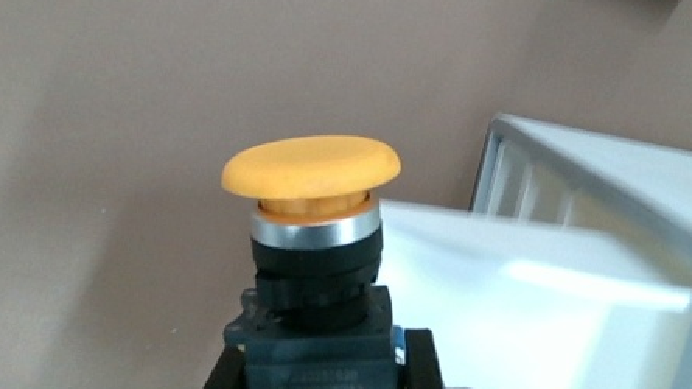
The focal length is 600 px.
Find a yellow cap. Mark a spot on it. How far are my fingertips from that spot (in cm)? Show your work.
Where the fingertips would meet: at (331, 360), depth ≈ 16.4 cm
Yellow cap: at (313, 176), depth ≈ 12.8 cm
Ahead = object depth - fingertip depth = 12.8 - 16.4 = -3.6 cm
Right of the fingertips ≈ -0.1 cm
Down from the fingertips ≈ -5.2 cm
Total distance = sqrt(ahead^2 + right^2 + down^2) = sqrt((-3.6)^2 + (-0.1)^2 + (-5.2)^2) = 6.3 cm
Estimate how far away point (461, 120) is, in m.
0.442
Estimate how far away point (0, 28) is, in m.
0.419
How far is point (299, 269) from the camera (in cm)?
13.0
